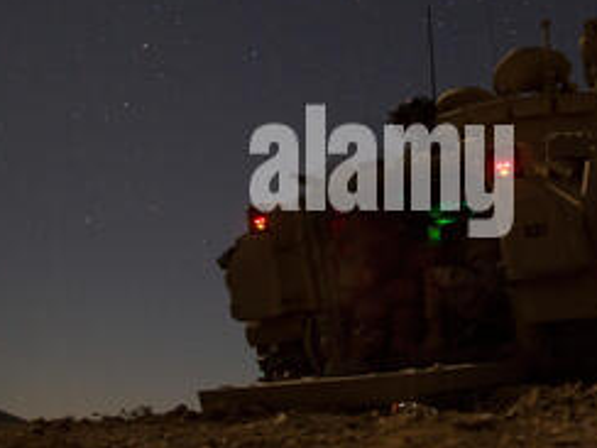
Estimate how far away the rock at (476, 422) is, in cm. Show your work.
Opposite edges: (452, 423), (499, 420)
True size: about 33.9 cm
Size in the image = sqrt((499 - 452)^2 + (423 - 420)^2) = 47 px
Focal length: about 880 px
Distance from the camera = focal length * true size / size in the image = 880 * 33.9 / 47 = 634.7 cm
